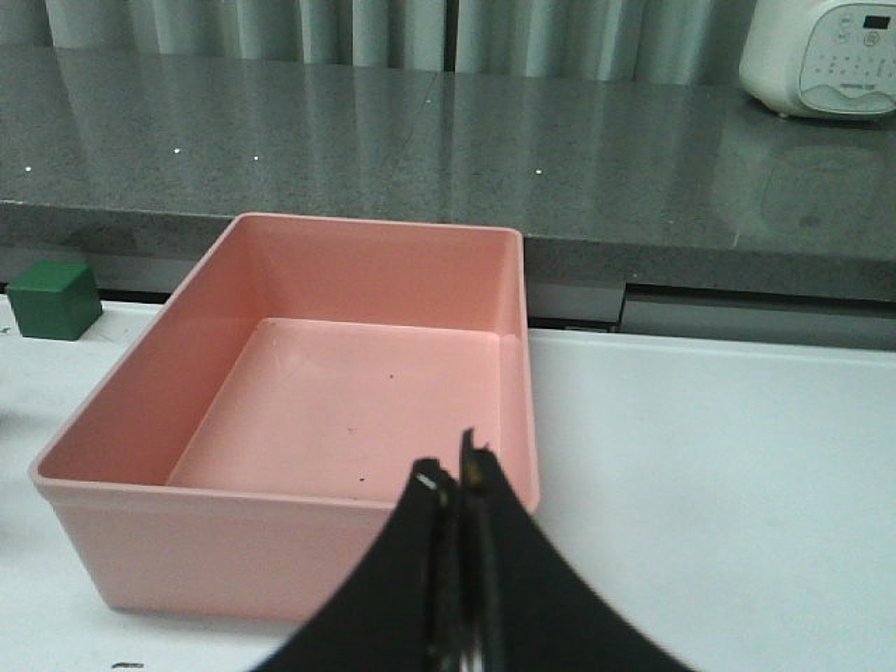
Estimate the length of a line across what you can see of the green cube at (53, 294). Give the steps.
True size ~ 6.6 cm
Edges: (53, 262), (53, 338)
Apparent size = 338 - 262 = 76 px
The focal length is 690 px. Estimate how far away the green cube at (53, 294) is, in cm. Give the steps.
Depth = focal length * true size / apparent size = 690 * 6.6 / 76 = 59.9 cm
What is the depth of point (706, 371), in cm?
58.7
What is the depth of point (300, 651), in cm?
6.5
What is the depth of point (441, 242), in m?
0.578
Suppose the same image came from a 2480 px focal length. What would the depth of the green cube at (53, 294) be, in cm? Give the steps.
Depth = focal length * true size / apparent size = 2480 * 6.6 / 76 = 215.4 cm
